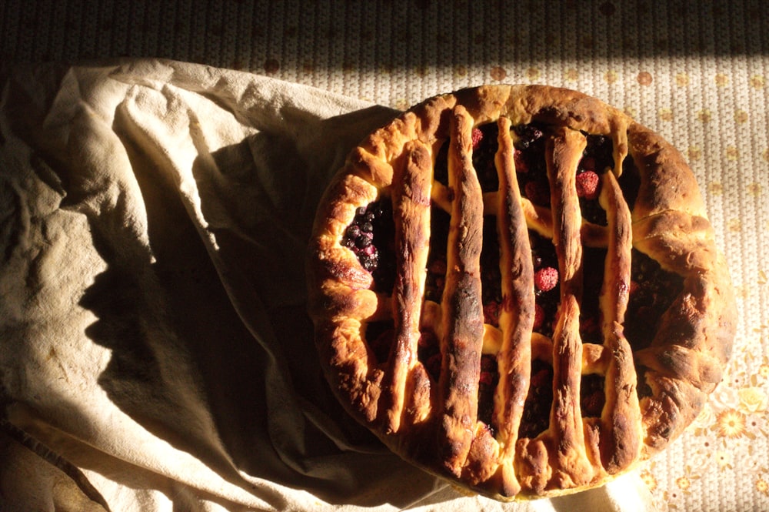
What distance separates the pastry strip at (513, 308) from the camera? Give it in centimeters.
79.4 cm.

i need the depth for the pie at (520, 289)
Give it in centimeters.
79.3 cm.

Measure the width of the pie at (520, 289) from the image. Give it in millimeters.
303 mm.

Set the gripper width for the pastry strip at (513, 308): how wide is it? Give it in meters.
0.019 m.

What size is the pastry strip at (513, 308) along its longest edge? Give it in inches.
10.2 in.

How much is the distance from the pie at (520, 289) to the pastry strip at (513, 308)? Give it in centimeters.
1.4 cm.

